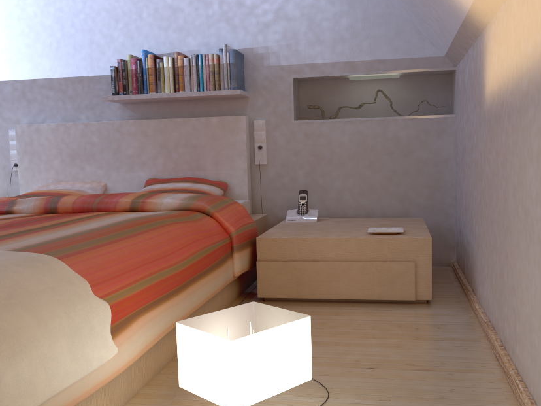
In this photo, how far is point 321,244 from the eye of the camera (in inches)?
112

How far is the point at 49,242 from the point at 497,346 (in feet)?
5.10

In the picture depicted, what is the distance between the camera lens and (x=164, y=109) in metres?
3.94

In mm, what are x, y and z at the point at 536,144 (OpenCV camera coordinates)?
(712, -156, 1534)

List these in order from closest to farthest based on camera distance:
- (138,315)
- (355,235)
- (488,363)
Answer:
1. (138,315)
2. (488,363)
3. (355,235)

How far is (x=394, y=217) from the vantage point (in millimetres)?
3685

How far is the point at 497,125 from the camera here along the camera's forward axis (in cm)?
212

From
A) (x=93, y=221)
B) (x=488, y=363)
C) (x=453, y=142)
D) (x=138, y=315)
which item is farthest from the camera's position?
(x=453, y=142)

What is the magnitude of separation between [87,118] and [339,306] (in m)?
2.32

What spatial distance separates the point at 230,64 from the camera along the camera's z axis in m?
3.61

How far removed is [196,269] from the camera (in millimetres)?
2227

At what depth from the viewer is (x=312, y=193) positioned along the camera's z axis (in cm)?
378

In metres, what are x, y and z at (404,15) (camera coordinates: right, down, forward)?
(0.82, -1.14, 3.54)

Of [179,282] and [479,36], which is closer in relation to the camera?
[179,282]

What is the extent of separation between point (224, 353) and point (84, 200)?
1.82 metres

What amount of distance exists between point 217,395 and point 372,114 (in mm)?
2921

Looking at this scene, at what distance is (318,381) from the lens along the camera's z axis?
188cm

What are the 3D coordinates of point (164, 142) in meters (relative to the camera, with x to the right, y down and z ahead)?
(-0.70, -0.40, 3.85)

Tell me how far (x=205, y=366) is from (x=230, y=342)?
128 millimetres

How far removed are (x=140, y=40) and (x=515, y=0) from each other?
2731 mm

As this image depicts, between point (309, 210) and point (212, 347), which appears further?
point (309, 210)

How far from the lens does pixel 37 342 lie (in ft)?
4.08

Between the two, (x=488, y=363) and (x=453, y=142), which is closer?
(x=488, y=363)
